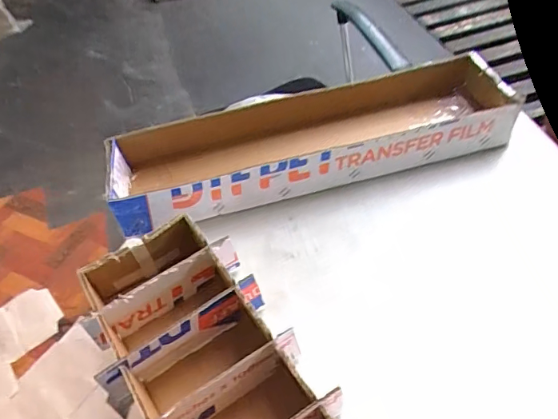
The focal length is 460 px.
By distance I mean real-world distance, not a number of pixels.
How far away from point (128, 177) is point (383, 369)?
0.48m

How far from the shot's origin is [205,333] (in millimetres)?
552

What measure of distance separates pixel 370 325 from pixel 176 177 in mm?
442

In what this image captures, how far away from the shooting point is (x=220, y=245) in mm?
571

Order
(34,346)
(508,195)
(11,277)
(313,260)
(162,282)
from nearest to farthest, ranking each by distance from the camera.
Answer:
(162,282)
(313,260)
(508,195)
(34,346)
(11,277)

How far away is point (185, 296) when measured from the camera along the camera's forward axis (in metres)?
0.60

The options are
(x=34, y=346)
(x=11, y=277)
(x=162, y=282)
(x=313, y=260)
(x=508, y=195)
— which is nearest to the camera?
(x=162, y=282)

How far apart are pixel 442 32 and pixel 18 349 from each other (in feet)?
8.05

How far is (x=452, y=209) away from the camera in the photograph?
2.316 ft

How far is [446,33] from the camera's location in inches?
99.09

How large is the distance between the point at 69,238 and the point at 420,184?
1533 millimetres

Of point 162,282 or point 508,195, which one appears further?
point 508,195

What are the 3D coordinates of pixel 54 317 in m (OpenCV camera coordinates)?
(-0.739, 0.355, 1.526)

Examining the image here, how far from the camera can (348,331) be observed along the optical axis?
59.0 cm

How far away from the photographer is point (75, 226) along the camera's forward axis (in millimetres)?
1864

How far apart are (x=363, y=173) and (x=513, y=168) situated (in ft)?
0.81

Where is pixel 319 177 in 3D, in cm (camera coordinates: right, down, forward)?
(6.0, -4.8, 69.1)

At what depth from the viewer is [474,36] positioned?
8.385 ft

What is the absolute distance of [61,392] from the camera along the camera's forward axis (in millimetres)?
1370

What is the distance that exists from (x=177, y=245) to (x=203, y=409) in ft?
0.73

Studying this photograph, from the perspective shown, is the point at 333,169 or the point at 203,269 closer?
the point at 203,269

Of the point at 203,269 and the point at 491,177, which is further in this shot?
the point at 491,177

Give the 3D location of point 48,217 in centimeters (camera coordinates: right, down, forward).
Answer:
(-103.2, 3.4, 207.1)
